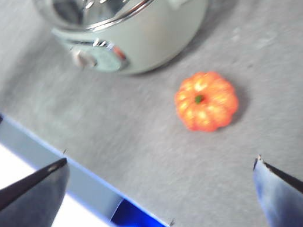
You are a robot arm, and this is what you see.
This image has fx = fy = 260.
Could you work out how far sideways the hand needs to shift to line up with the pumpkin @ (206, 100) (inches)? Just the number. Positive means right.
+2.2
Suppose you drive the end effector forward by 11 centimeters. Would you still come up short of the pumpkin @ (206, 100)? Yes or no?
yes
